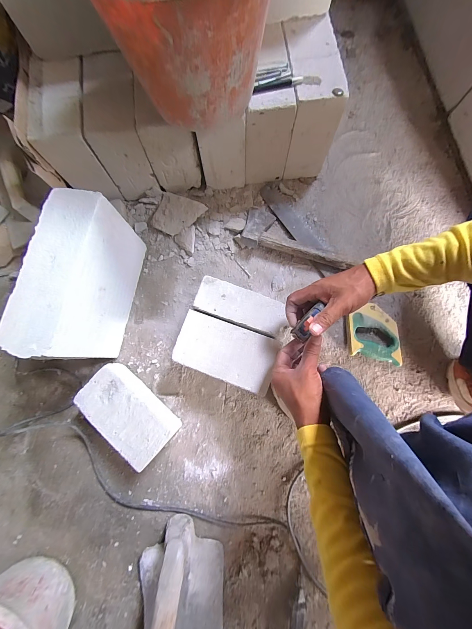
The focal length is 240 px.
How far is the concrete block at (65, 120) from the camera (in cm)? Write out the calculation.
Endpoints: (36, 58), (76, 188)
Real size ~ 31.4 cm
Size in the image = sqrt((76 - 36)**2 + (188 - 58)**2) = 136 px
Depth = focal length * real size / size in the image = 240 * 31.4 / 136 = 55.4 cm
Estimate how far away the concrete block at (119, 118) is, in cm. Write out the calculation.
Endpoints: (97, 54), (132, 200)
Real size ~ 35.1 cm
Size in the image = sqrt((132 - 97)**2 + (200 - 54)**2) = 150 px
Depth = focal length * real size / size in the image = 240 * 35.1 / 150 = 56.2 cm
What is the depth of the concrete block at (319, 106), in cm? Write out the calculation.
Endpoints: (315, 17), (316, 176)
Real size ~ 37.7 cm
Size in the image = sqrt((316 - 315)**2 + (176 - 17)**2) = 159 px
Depth = focal length * real size / size in the image = 240 * 37.7 / 159 = 56.9 cm
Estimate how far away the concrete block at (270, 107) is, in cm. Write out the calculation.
Endpoints: (280, 24), (249, 184)
Real size ~ 38.6 cm
Size in the image = sqrt((280 - 249)**2 + (184 - 24)**2) = 163 px
Depth = focal length * real size / size in the image = 240 * 38.6 / 163 = 56.8 cm
